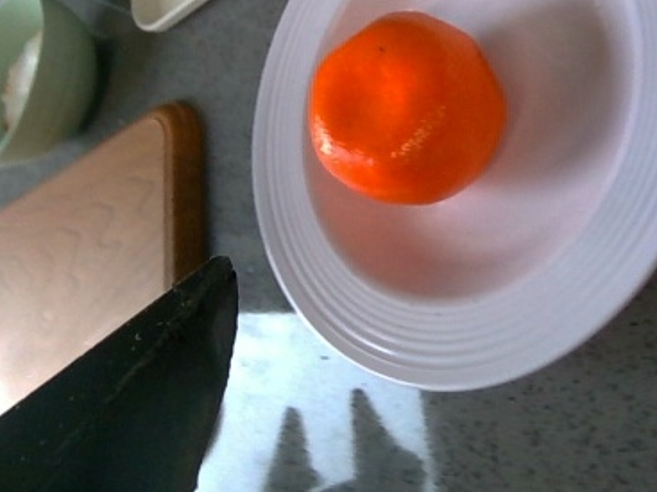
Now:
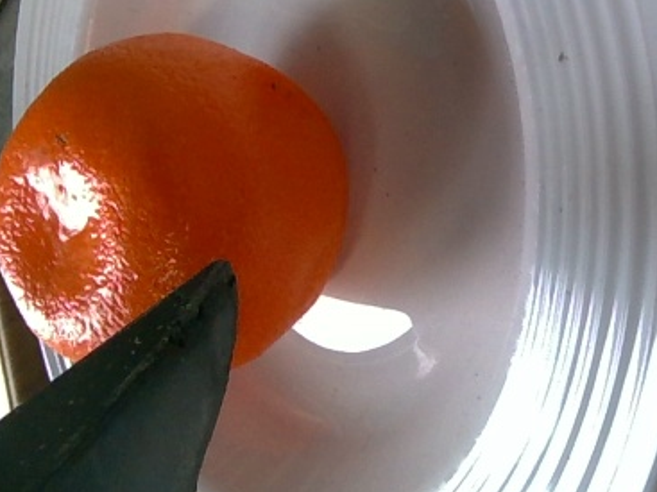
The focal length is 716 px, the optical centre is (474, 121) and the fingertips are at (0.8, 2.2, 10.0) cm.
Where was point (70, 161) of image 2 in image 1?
[384, 64]
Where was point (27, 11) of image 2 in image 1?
out of view
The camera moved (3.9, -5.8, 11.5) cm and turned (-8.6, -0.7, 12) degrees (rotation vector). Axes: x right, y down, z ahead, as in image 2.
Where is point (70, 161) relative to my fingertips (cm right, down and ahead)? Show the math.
In image 1: (384, 64)
Lens distortion: small
With the camera's turn undone = (384, 64) rotated by (8.6, 0.7, -12) degrees = (370, -26)
Parallax in x = 370 - 70 = 300 px
Pixels from centre = 370 - 474 = -104 px
Depth = (focal length * move right - pixels from centre * move ahead) / parallax = (716 * 3.9 - (-104) * 11.5) / 300 = (2792.4 - (-1196)) / 300 = 3988.4 / 300 = 13.3 cm
Right of the camera = (x - centre x) * depth / focal length = (70 - 474) * 13.3 / 716 = -7.5 cm
Down from the camera = (y - centre y) * depth / focal length = (161 - 121) * 13.3 / 716 = 0.7 cm
From the fingertips = (right, down, depth) - fingertips = (-7.5, 0.7, 13.3) - (0.8, 2.2, 10.0) = (-8.3, -1.5, 3.3) cm
Between the fingers? no
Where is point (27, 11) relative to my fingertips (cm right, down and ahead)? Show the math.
In image 1: out of view, so can't triangulate
Estimated depth: about 21.0 cm
Right of the camera: about -13.3 cm
Down from the camera: about -3.3 cm
From the fingertips = (right, down, depth) - fingertips = (-13.3, -3.3, 21.0) - (0.8, 2.2, 10.0) = (-14.1, -5.5, 11.0) cm
Between the fingers? no
